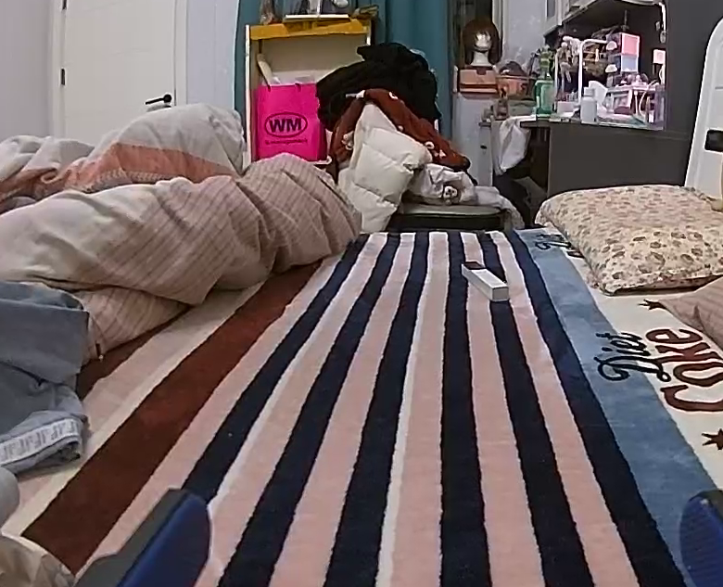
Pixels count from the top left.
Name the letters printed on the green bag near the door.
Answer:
The bag near the door is bright pink rather than green, and the letters on it are WM.
How far into the scene is the rumpled striped duvet at (126, 223), counting from the camera?
Answer:
about 28.4 inches
How far is it from the small white box at (483, 281) over to the striped blanket at (412, 447)?
Answer:
about 18.8 inches
Depth check: which is nearer the camera, the small white box at (483, 281) or pixel (63, 118)?
Answer:
the small white box at (483, 281)
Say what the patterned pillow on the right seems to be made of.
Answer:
It seems to be made of soft fabric.
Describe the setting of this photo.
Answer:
It is a cluttered bedroom, seen from over a bed.
What's the distance to the striped blanket at (412, 447) from the camera position?
Answer:
about 19.0 inches
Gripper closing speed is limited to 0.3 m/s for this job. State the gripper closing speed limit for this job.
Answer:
0.3 m/s
